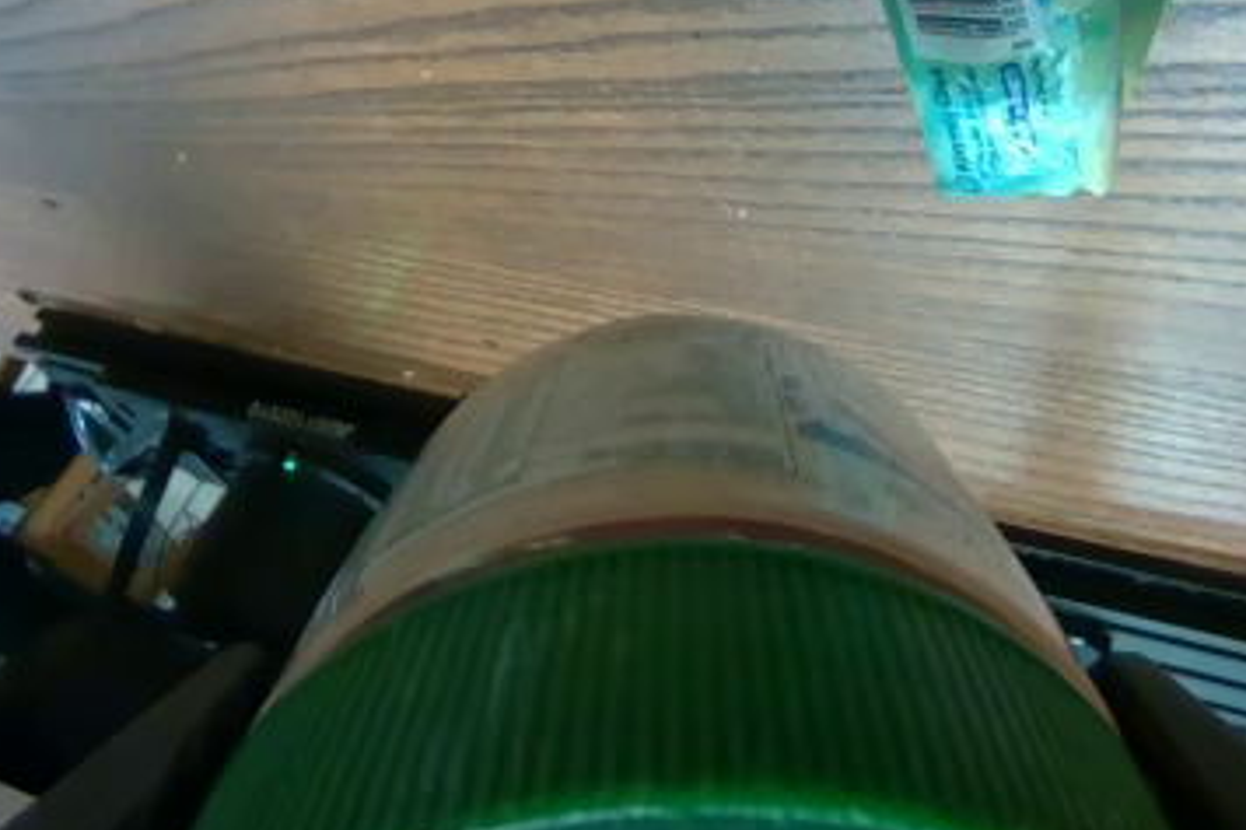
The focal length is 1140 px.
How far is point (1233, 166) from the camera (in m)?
0.20
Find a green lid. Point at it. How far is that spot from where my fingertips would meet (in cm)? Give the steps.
Where the fingertips would meet: pixel (714, 713), depth ≈ 9.5 cm
Green lid: pixel (677, 737), depth ≈ 5.7 cm
Forward = object depth - fingertip depth = 5.7 - 9.5 = -3.8 cm
Right of the fingertips ≈ -0.2 cm
Down from the fingertips ≈ -1.3 cm
Distance = √(forward² + right² + down²) = √((-3.8)² + (-0.2)² + (-1.3)²) = 4.0 cm
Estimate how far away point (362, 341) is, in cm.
38.6
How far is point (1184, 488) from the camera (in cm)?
28.5
